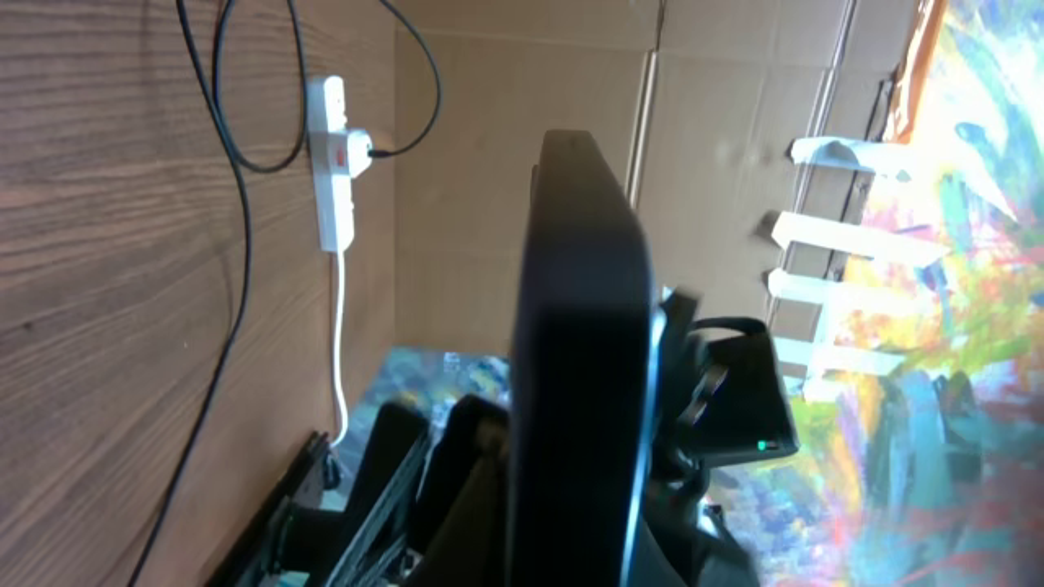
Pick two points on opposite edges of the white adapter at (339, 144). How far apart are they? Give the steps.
Physical size ≈ 20.8 cm
Opposite edges: (333, 75), (349, 244)
Size in the image = √((349 - 333)² + (244 - 75)²) = 170 px
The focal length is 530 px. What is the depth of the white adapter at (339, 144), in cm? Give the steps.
Distance from the camera = focal length × physical size / size in the image = 530 × 20.8 / 170 = 64.8 cm
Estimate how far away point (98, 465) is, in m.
0.340
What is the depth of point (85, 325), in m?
0.320
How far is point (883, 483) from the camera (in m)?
1.203
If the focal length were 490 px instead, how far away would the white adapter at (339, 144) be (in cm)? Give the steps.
Distance from the camera = focal length × physical size / size in the image = 490 × 20.8 / 170 = 60.0 cm
